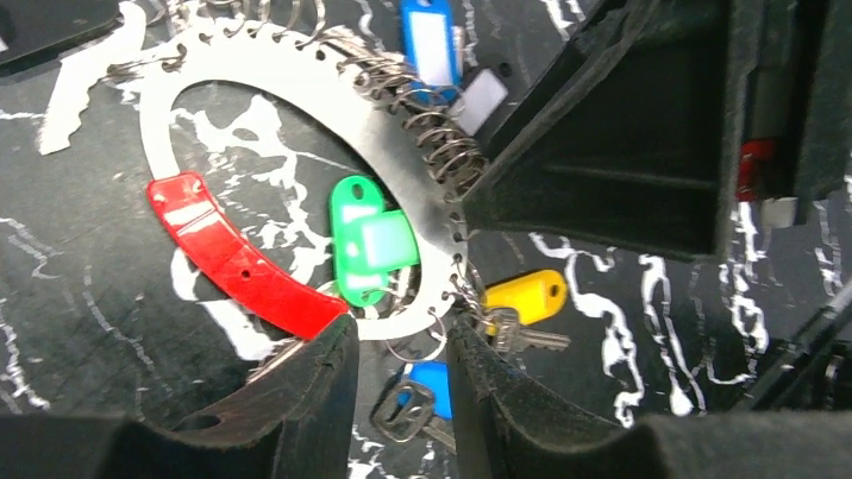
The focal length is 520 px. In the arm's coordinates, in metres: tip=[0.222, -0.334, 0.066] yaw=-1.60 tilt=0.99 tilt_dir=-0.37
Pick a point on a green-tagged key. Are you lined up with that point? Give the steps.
Green-tagged key: pixel (381, 250)
Going straight down, the gripper lands at: (341, 318)
Gap right in the picture ≈ 0.012 m
Gap up in the picture ≈ 0.025 m
Picture right, in the arm's axes = (cos(yaw), sin(yaw)) = (cos(-1.60), sin(-1.60)) = (-0.029, -1.000)
Picture up, in the arm's axes = (-sin(yaw), cos(yaw)) = (1.000, -0.029)
Move = gap right × picture right + gap up × picture up = 0.012 × (-0.029, -1.000) + 0.025 × (1.000, -0.029) = (0.025, -0.013) m
New position = tip + move = (0.222, -0.334) + (0.025, -0.013) = (0.247, -0.347) m
Distance to move = √(0.025² + (-0.013)²) = 0.028 m
Lined up (within 0.02 m)? 0.028 ≥ 0.02, so no
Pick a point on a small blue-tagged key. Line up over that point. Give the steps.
Small blue-tagged key: pixel (426, 16)
Going straight down, the gripper lands at: (341, 318)
Gap right in the picture ≈ 0.032 m
Gap up in the picture ≈ 0.120 m
Picture right, in the arm's axes = (cos(yaw), sin(yaw)) = (cos(-1.60), sin(-1.60)) = (-0.029, -1.000)
Picture up, in the arm's axes = (-sin(yaw), cos(yaw)) = (1.000, -0.029)
Move = gap right × picture right + gap up × picture up = 0.032 × (-0.029, -1.000) + 0.120 × (1.000, -0.029) = (0.119, -0.035) m
New position = tip + move = (0.222, -0.334) + (0.119, -0.035) = (0.341, -0.369) m
Distance to move = √(0.119² + (-0.035)²) = 0.124 m
Lined up before the move (within 0.02 m)? 0.124 ≥ 0.02, so no
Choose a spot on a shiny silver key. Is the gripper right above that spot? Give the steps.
Shiny silver key: pixel (82, 65)
Going straight down, the gripper lands at: (341, 318)
Gap right in the picture ≈ -0.085 m
Gap up in the picture ≈ 0.080 m
Picture right, in the arm's axes = (cos(yaw), sin(yaw)) = (cos(-1.60), sin(-1.60)) = (-0.029, -1.000)
Picture up, in the arm's axes = (-sin(yaw), cos(yaw)) = (1.000, -0.029)
Move = gap right × picture right + gap up × picture up = -0.085 × (-0.029, -1.000) + 0.080 × (1.000, -0.029) = (0.082, 0.083) m
New position = tip + move = (0.222, -0.334) + (0.082, 0.083) = (0.304, -0.251) m
Distance to move = √(0.082² + 0.083²) = 0.117 m
Lined up (within 0.02 m)? 0.117 ≥ 0.02, so no
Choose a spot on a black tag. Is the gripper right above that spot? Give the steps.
Black tag: pixel (8, 25)
Going straight down, the gripper lands at: (341, 318)
Gap right in the picture ≈ -0.104 m
Gap up in the picture ≈ 0.087 m
Picture right, in the arm's axes = (cos(yaw), sin(yaw)) = (cos(-1.60), sin(-1.60)) = (-0.029, -1.000)
Picture up, in the arm's axes = (-sin(yaw), cos(yaw)) = (1.000, -0.029)
Move = gap right × picture right + gap up × picture up = -0.104 × (-0.029, -1.000) + 0.087 × (1.000, -0.029) = (0.090, 0.101) m
New position = tip + move = (0.222, -0.334) + (0.090, 0.101) = (0.312, -0.233) m
Distance to move = √(0.090² + 0.101²) = 0.135 m
Lined up (within 0.02 m)? 0.135 ≥ 0.02, so no
